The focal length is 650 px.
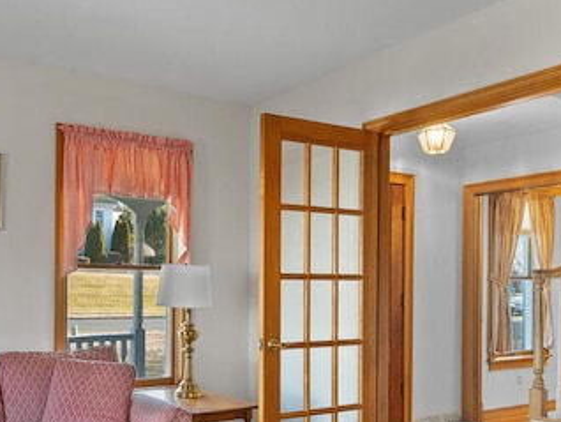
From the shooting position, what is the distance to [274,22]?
3409 mm

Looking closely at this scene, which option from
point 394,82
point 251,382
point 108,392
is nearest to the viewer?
point 108,392

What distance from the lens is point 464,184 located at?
6.30 m

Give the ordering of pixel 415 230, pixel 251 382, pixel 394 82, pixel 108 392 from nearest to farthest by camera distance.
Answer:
pixel 108 392, pixel 394 82, pixel 251 382, pixel 415 230

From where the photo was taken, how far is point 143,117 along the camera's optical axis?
4.26 metres

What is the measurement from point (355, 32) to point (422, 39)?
36 cm

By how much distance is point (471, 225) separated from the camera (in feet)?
20.5

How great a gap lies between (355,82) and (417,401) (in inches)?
120

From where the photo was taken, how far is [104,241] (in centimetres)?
406

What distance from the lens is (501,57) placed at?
3.29 m

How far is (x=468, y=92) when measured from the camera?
3410 millimetres

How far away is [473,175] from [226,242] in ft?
8.95

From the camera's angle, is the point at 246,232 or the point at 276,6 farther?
the point at 246,232

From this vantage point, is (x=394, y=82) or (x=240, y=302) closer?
(x=394, y=82)

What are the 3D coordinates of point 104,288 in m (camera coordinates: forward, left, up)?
(4.04, 1.14, -0.50)

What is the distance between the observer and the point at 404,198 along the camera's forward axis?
230 inches

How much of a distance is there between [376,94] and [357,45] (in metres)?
0.30

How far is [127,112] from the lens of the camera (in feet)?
13.8

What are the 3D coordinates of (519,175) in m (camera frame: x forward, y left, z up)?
(5.95, -1.99, 0.27)

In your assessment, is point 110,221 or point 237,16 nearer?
point 237,16

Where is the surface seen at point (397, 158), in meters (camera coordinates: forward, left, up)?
(5.83, -0.97, 0.43)

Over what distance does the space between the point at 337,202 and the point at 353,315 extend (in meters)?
0.64

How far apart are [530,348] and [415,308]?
2174 mm
